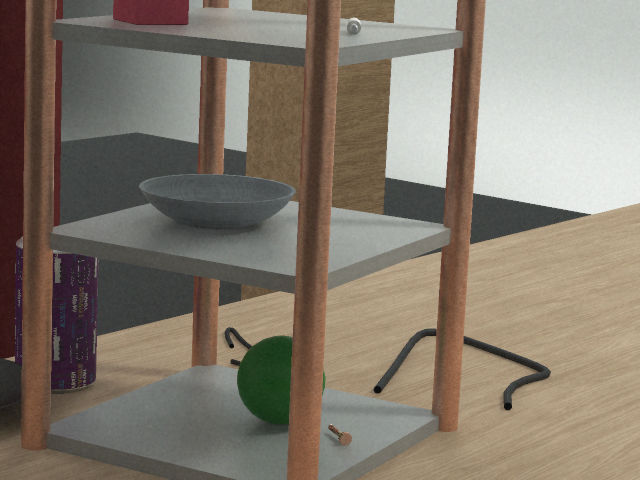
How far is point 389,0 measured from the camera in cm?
448.0

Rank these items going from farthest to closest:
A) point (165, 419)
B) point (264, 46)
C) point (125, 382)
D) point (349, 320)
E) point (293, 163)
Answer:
point (293, 163)
point (349, 320)
point (125, 382)
point (165, 419)
point (264, 46)

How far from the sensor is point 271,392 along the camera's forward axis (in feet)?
4.142

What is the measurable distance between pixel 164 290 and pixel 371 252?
145.55 inches

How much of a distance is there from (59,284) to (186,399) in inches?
5.38

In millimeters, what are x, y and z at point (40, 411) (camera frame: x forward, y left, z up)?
(1245, 203, -124)

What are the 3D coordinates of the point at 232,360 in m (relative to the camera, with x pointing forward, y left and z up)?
(1.488, 0.076, -0.105)

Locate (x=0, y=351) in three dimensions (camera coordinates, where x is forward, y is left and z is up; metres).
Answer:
(2.570, 0.479, -0.167)

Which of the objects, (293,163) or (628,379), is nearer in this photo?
(628,379)

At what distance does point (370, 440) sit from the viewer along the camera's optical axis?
127.0cm

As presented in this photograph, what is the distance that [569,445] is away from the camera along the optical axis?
1317 mm

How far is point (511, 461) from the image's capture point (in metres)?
1.274

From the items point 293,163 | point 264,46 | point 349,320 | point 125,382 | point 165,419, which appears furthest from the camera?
point 293,163

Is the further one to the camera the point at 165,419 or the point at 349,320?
the point at 349,320

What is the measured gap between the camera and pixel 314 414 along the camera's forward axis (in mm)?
1130

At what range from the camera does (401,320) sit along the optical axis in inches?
65.50

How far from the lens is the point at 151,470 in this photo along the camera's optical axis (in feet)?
3.972

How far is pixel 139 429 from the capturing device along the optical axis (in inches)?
49.99

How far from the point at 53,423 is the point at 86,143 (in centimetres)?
614.3

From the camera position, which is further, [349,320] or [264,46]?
[349,320]

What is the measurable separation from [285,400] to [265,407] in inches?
0.66

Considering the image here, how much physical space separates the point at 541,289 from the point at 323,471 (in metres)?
0.669
